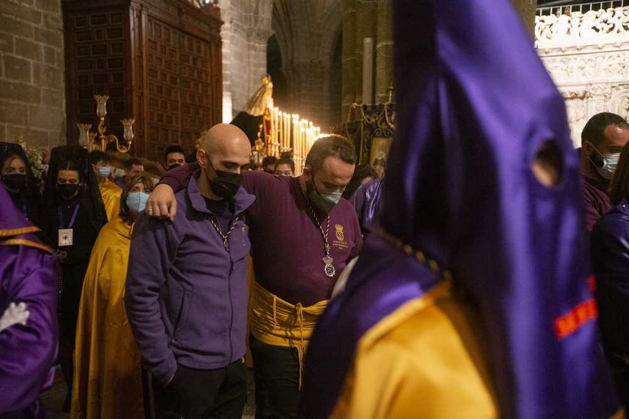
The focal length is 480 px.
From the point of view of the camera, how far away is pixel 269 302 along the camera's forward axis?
9.00 feet

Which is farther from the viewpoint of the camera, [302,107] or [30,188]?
[302,107]

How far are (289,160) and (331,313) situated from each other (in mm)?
6232

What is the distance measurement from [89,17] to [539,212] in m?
10.5

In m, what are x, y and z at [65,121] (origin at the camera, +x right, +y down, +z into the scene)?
(-4.86, -1.72, 9.27)

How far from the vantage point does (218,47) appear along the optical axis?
12.6m

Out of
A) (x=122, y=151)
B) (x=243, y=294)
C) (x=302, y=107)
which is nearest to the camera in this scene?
(x=243, y=294)

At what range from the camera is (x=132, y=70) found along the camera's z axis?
9.48 m

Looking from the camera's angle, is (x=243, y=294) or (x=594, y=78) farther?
(x=594, y=78)

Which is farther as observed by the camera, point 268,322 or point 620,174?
point 268,322

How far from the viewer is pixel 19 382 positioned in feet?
5.32

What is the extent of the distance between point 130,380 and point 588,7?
47.9 feet

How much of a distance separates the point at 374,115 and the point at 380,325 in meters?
6.53

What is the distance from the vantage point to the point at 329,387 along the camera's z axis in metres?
0.70

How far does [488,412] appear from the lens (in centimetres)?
64

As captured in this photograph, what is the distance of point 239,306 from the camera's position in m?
2.58

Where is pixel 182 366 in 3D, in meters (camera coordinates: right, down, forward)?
(-0.65, 0.78, 2.35)

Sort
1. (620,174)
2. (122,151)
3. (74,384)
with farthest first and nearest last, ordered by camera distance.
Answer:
(122,151), (74,384), (620,174)

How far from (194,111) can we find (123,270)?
28.8 ft

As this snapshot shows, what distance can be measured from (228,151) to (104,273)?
183 centimetres

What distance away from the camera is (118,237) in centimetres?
372

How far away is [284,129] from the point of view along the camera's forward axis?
9625 millimetres

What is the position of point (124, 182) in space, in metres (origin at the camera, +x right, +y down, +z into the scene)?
(-2.49, -0.35, 6.23)
